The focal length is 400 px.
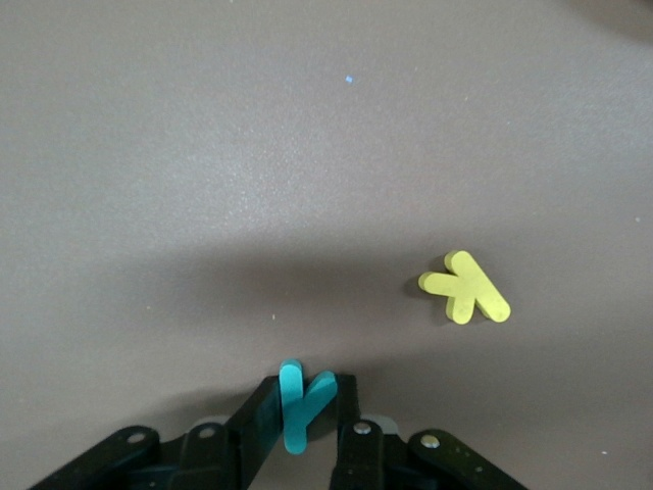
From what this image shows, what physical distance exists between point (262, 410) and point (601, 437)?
146 millimetres

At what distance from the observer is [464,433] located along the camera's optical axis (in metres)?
0.163

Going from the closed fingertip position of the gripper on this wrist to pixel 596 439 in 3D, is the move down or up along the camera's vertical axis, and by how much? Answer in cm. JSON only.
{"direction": "down", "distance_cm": 1.9}

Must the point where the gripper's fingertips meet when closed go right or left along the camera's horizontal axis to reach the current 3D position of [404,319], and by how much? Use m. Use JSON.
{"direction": "right", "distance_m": 0.040}

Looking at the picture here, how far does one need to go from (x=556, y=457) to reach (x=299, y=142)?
0.170 meters

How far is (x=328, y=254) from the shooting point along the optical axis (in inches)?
6.11

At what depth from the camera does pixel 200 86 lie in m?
0.149

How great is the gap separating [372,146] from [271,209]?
1.84 inches

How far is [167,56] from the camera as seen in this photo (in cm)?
14.7

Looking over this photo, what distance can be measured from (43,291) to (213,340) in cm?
6.5

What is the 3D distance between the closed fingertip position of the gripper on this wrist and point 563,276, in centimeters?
12.0

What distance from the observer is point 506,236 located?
6.36 inches

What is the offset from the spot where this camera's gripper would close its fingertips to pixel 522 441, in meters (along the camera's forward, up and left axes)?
(0.001, -0.019, -0.092)

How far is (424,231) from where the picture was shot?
0.158 metres

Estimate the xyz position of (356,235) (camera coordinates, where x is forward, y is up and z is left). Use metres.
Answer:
(0.156, 0.006, -0.011)

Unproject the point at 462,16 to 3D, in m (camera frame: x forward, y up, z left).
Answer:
(0.157, 0.093, -0.053)

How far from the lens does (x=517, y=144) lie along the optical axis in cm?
16.1

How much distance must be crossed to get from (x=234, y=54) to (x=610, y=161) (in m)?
0.160

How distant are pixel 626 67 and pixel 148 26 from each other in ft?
0.633

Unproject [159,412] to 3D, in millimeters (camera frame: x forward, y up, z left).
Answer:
(151, -63, 65)

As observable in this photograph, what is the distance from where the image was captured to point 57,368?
0.482 ft

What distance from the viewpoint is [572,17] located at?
16.1 centimetres
